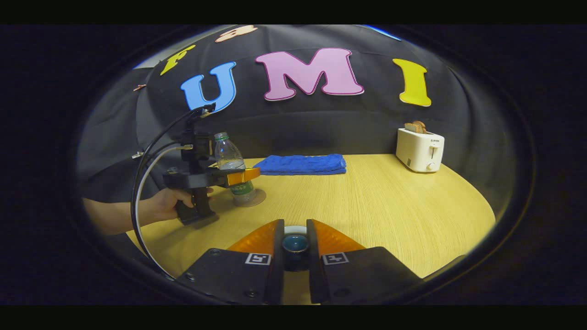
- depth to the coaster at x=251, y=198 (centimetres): 39.6
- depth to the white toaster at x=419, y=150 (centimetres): 37.2
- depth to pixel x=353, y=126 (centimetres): 56.7
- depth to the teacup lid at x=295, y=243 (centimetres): 10.3
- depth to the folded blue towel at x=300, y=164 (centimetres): 58.2
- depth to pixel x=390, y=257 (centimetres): 5.7
